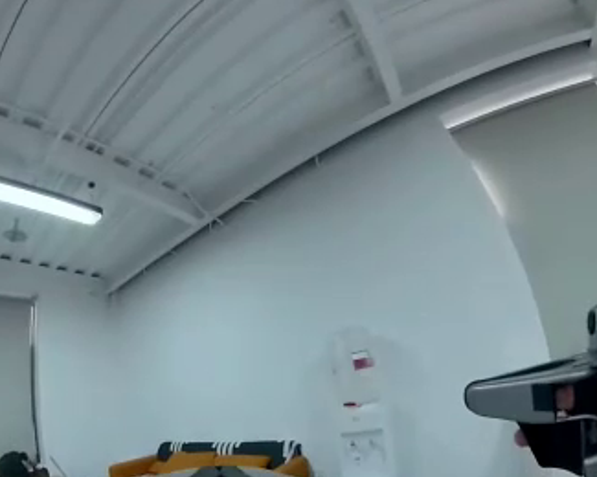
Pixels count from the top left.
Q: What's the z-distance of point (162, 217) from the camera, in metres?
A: about 2.601 metres
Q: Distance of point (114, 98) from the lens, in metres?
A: about 1.513 metres
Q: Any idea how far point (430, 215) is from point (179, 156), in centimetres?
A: about 184.0 centimetres
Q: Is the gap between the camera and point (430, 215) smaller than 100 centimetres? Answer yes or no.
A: no
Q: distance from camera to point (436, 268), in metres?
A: about 1.773 metres
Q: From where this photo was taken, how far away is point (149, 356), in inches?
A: about 98.6 inches
